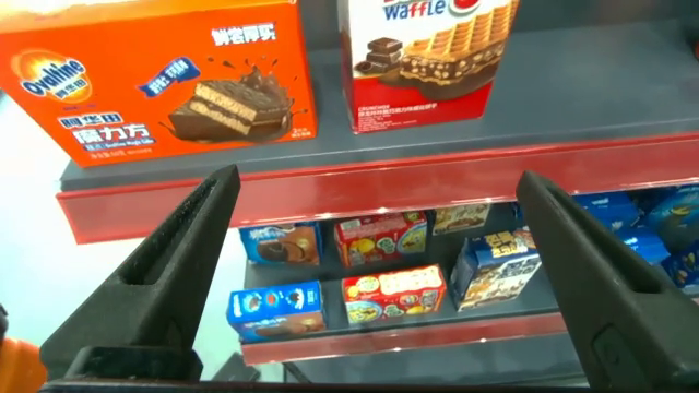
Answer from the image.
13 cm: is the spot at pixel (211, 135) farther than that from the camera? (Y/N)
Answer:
Y
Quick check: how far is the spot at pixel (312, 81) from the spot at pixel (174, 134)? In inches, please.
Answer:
4.7
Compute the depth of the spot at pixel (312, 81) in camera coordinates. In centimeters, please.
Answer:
30.1
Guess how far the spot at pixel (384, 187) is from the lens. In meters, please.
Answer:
0.252
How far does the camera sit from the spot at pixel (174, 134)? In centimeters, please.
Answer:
24.2
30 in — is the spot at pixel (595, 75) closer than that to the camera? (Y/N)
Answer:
Y
